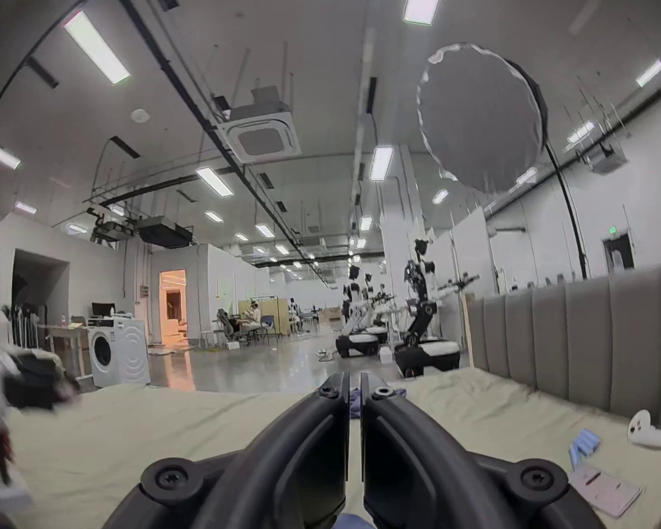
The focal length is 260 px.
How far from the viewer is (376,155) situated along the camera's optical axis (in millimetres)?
4396

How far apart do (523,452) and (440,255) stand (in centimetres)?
396.5

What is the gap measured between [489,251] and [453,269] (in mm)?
1131

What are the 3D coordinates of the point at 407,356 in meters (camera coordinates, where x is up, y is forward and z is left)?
(-0.959, 2.464, -0.794)

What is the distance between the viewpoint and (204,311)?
695.3 centimetres

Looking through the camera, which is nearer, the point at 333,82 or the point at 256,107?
the point at 256,107

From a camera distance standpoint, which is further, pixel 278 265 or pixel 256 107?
pixel 278 265

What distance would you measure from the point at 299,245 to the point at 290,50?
6.175 meters

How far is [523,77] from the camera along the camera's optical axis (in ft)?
2.183

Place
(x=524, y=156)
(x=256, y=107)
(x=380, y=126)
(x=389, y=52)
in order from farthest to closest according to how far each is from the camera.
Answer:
(x=380, y=126) → (x=389, y=52) → (x=256, y=107) → (x=524, y=156)

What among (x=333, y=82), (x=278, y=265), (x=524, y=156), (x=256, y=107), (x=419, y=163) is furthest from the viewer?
(x=278, y=265)

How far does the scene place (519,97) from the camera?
743mm

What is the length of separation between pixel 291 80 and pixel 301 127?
1.554m

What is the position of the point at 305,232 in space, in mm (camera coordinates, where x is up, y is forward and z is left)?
(1207, 9697, 968)

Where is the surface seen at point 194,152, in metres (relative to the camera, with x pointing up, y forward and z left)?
(3.023, 5.939, 3.751)

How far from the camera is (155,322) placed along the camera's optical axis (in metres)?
6.724

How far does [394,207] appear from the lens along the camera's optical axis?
6.755m

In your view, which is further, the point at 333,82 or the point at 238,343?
the point at 238,343

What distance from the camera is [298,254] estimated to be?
8.720 meters

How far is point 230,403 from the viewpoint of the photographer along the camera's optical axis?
936 millimetres

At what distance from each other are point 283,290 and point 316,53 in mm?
6730

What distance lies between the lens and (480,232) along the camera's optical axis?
259.9 centimetres

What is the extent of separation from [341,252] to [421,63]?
21.334 ft
